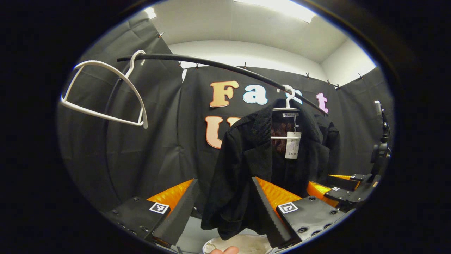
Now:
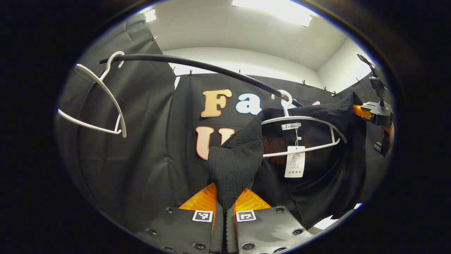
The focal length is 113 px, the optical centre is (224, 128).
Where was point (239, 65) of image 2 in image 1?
[244, 58]
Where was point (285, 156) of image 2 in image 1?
[285, 140]
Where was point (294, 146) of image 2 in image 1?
[292, 132]
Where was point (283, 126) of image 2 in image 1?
[284, 114]
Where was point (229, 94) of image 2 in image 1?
[236, 85]
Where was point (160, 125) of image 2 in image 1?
[171, 116]
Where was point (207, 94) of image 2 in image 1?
[214, 86]
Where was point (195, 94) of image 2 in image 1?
[203, 86]
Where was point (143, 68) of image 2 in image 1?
[152, 63]
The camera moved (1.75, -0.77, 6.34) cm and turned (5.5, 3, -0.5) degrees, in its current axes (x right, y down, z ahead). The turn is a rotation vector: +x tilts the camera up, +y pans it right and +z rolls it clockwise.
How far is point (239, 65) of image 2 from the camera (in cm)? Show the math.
In image 1: (244, 58)
Lens distortion: too large to triangulate
Depth ~ 196.8 cm
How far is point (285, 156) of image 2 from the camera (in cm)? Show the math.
In image 1: (285, 140)
Lens distortion: too large to triangulate
Depth ~ 23.7 cm
